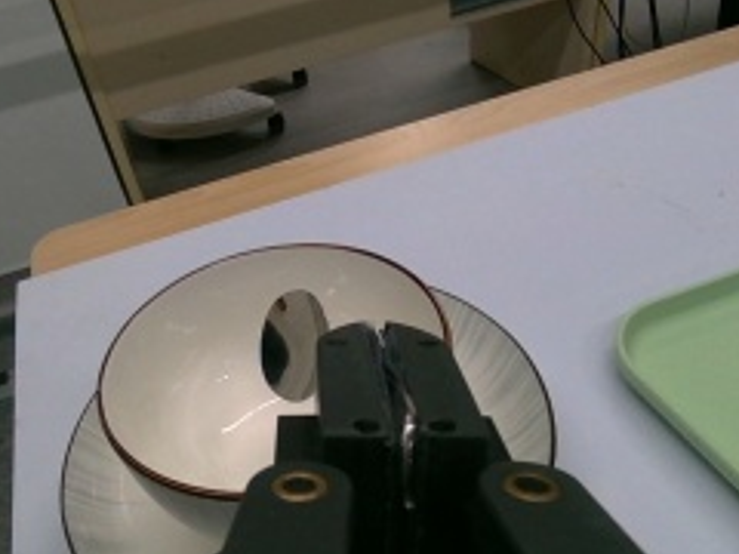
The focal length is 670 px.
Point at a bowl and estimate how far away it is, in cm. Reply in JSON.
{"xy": [210, 364], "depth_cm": 25.0}
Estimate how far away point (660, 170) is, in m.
0.390
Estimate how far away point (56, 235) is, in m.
0.480
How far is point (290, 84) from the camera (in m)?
2.070
